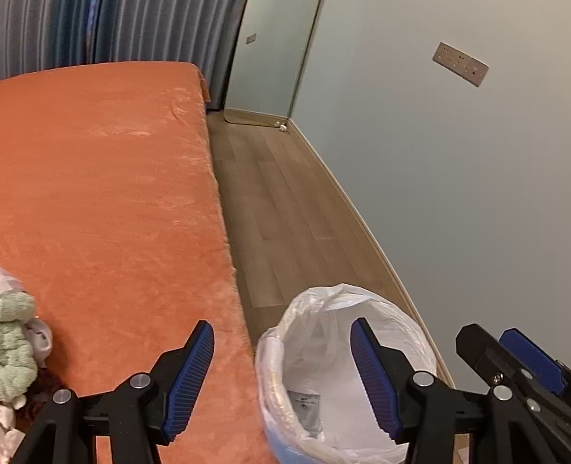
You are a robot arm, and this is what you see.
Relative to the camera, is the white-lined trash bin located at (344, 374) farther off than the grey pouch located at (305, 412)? Yes
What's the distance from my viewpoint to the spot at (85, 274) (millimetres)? I'd say 323mm.
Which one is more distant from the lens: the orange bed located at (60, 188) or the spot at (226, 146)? The spot at (226, 146), it's more distant.
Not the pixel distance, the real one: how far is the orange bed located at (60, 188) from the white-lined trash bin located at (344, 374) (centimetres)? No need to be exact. approx 64cm
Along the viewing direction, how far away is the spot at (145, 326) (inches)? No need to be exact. The spot at (145, 326) sits about 12in away.
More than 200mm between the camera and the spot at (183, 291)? Yes
